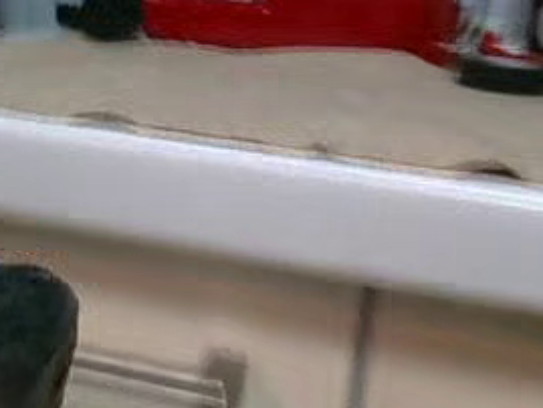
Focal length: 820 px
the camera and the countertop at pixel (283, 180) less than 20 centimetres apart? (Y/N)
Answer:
N
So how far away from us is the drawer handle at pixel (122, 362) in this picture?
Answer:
27.7 centimetres
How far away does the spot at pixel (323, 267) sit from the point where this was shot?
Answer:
24.7 centimetres
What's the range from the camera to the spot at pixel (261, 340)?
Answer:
26.3 centimetres
